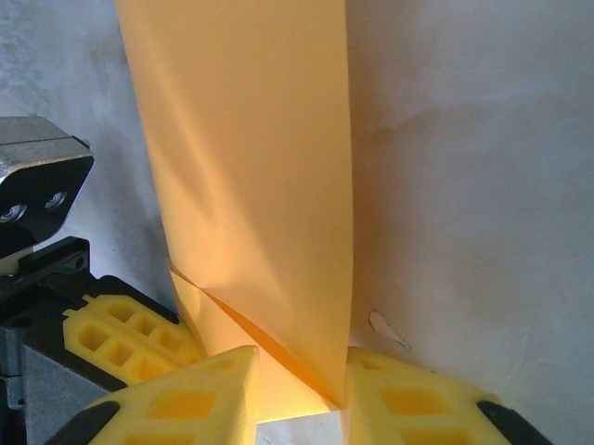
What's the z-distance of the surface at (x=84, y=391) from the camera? Roughly 118 mm.
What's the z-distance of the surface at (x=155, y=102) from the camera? Roughly 117 mm.
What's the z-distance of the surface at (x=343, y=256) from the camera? Roughly 86 mm.
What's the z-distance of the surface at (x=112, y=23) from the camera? Roughly 145 mm.
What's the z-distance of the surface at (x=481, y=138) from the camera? Roughly 62 mm.
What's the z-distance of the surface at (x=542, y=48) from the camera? Roughly 53 mm.
